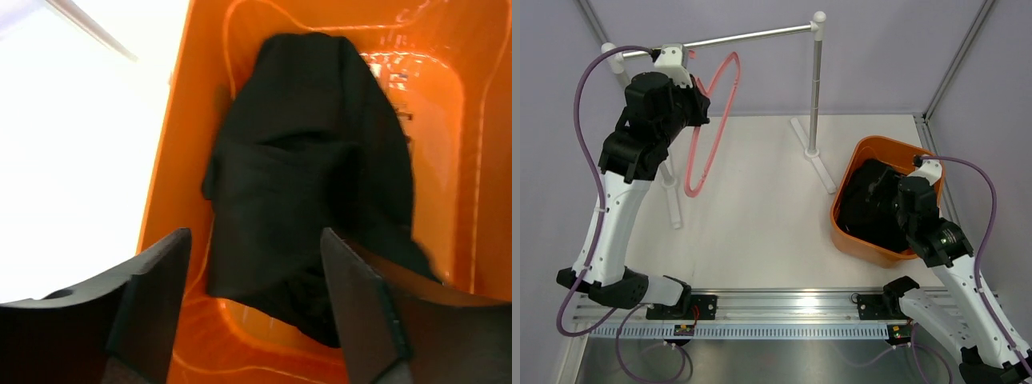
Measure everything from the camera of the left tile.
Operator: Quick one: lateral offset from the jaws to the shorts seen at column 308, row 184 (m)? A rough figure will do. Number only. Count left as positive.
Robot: -0.04
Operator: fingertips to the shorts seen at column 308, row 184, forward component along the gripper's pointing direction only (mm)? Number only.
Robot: 80
